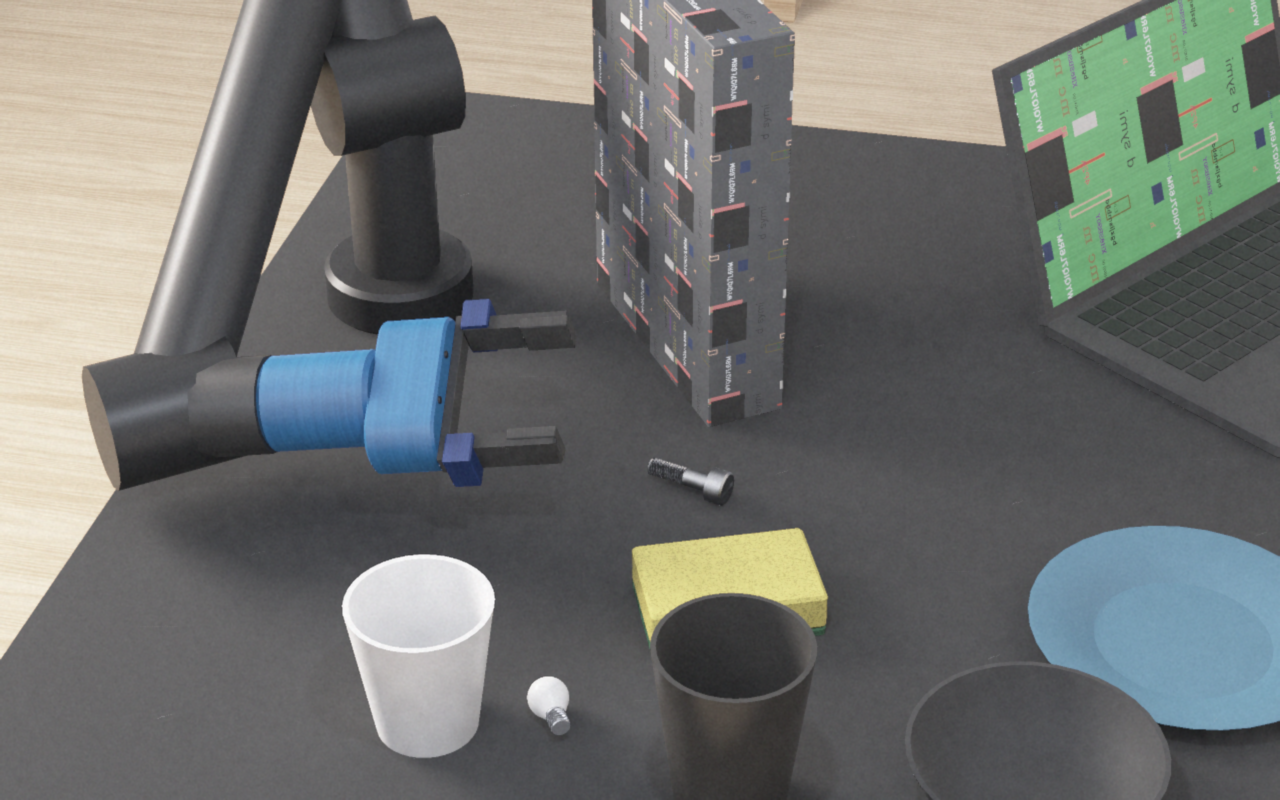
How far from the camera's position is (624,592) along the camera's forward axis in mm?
1432

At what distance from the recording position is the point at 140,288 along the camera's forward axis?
3.150m

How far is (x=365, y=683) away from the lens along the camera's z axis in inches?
51.02

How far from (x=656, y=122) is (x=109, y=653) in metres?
0.491

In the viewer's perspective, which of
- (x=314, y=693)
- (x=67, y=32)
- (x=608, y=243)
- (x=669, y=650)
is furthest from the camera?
(x=67, y=32)

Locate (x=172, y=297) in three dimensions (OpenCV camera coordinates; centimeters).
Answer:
(-29.7, -6.5, 147.5)

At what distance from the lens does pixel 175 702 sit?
135.2 cm

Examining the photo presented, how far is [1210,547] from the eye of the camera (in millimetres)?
1442

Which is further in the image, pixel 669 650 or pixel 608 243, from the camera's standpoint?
pixel 608 243

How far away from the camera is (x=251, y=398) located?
4.714 feet

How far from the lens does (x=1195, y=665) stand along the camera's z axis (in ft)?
4.486

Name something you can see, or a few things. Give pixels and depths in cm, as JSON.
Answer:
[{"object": "cup", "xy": [732, 666], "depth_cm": 127.3}, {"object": "box", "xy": [697, 190], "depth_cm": 149.1}]

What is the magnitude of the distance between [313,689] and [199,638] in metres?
0.087

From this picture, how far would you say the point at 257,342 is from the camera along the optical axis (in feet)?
5.458

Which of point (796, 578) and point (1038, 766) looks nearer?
point (1038, 766)

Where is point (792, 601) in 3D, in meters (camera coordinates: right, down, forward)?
(0.091, 0.120, 1.378)

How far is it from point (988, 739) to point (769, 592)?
16.0cm

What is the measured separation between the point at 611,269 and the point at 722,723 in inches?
22.09
